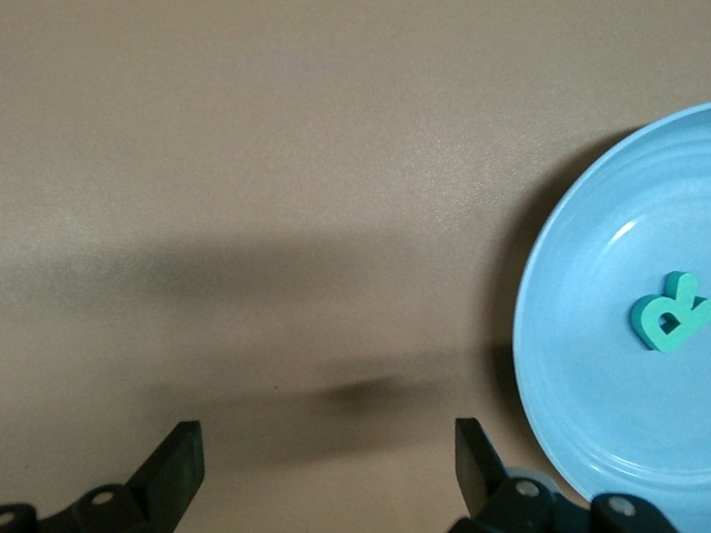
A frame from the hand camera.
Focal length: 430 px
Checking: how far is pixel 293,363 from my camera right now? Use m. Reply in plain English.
Pixel 293,363 has a depth from the camera of 0.206 meters.
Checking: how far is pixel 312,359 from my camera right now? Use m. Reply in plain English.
Pixel 312,359 has a depth from the camera of 0.206 meters.
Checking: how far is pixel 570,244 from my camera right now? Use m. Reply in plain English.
Pixel 570,244 has a depth from the camera of 0.192 meters.
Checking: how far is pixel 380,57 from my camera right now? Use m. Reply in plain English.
Pixel 380,57 has a depth from the camera of 0.194 meters.
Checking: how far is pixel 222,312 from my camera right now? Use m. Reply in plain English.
Pixel 222,312 has a depth from the camera of 0.203 meters.
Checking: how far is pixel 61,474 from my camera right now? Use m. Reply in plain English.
Pixel 61,474 has a depth from the camera of 0.209 meters.
